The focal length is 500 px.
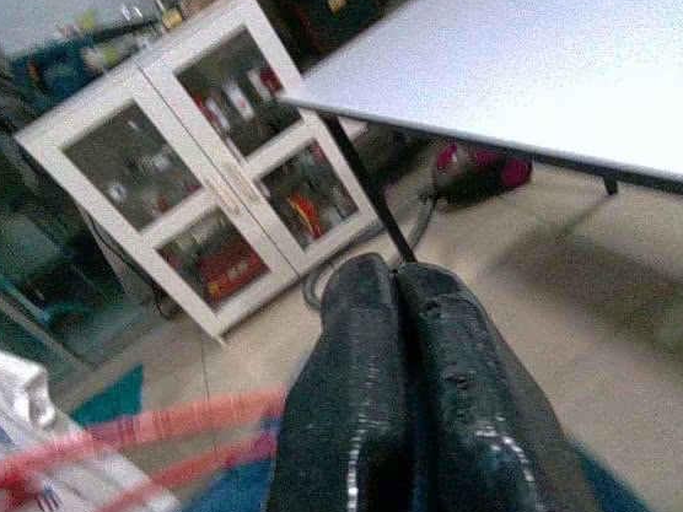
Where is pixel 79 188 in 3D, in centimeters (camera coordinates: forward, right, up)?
(137.7, -72.0, 18.7)

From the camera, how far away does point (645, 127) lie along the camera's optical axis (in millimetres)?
303

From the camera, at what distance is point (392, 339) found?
0.07 m

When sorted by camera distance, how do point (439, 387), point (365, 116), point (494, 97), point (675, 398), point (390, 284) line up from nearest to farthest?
point (439, 387) → point (390, 284) → point (494, 97) → point (365, 116) → point (675, 398)

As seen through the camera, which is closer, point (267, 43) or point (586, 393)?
point (586, 393)

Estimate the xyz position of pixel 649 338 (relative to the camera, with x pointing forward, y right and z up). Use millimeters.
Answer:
(903, 572, -153)

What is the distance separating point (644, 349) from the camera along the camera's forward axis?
35.16 inches

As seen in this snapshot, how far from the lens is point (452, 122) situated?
0.44 meters

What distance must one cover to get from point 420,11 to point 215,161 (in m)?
0.82

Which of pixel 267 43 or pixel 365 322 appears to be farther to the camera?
pixel 267 43

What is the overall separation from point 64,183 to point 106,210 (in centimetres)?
12.4

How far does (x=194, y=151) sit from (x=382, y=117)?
3.354 feet

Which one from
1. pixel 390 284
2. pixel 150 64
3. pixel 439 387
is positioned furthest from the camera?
pixel 150 64

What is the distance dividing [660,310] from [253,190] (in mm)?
1095

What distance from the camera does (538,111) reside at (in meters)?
0.38

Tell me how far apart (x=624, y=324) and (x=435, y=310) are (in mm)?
1033

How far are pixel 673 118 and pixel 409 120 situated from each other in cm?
24.4

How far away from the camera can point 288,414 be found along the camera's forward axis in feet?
0.21

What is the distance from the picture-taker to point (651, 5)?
0.42 meters

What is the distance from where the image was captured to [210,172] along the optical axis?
1.46m

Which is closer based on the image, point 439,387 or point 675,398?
point 439,387

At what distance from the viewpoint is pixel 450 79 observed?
1.727ft

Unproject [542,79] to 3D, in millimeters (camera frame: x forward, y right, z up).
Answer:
(419, 175, 154)
